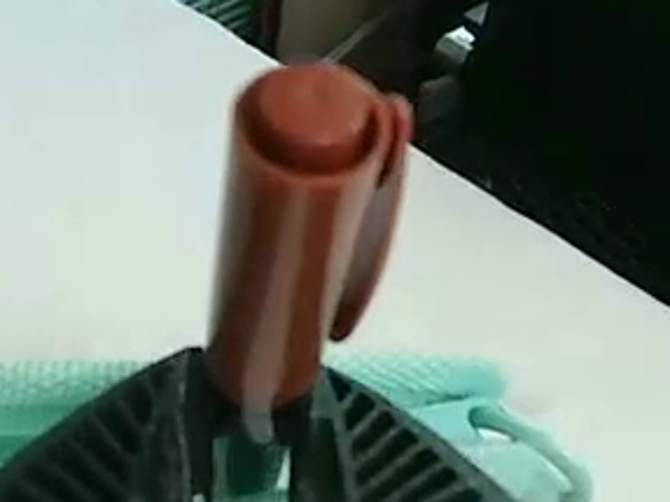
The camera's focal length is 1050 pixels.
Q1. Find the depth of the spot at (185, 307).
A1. 0.408 meters.

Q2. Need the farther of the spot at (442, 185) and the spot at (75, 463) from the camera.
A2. The spot at (442, 185).

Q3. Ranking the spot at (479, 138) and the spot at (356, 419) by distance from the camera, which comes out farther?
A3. The spot at (479, 138).

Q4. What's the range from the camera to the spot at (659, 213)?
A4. 0.721 meters.

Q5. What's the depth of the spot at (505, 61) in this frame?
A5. 0.752 meters.

